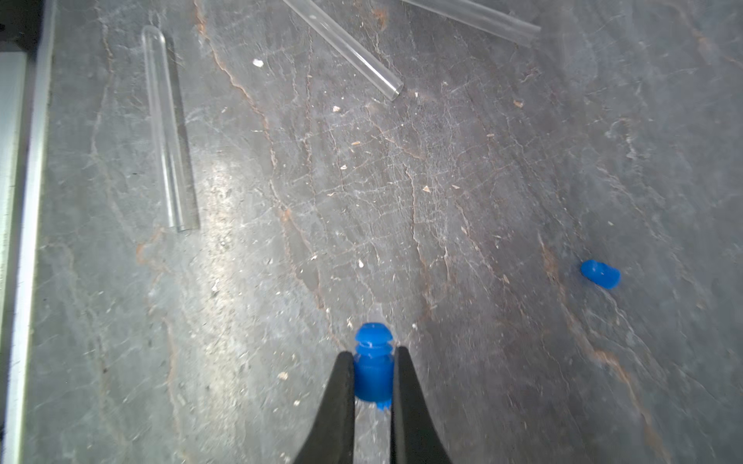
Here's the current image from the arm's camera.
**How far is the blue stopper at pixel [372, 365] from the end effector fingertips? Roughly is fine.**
Estimated at 1 centimeter.

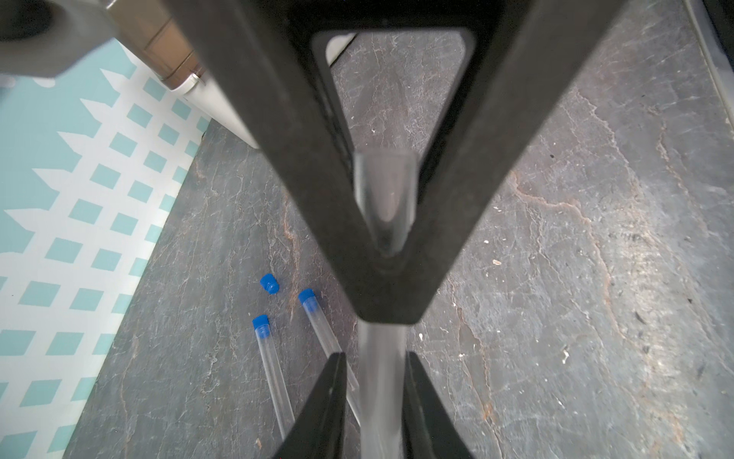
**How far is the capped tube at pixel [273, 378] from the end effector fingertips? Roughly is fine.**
Estimated at 22 centimeters.

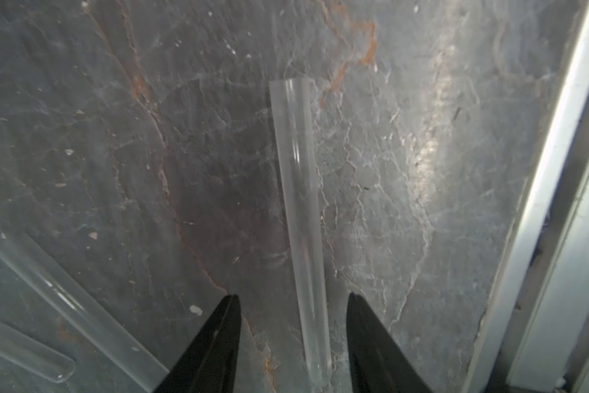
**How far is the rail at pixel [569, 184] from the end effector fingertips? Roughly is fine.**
Estimated at 12 centimeters.

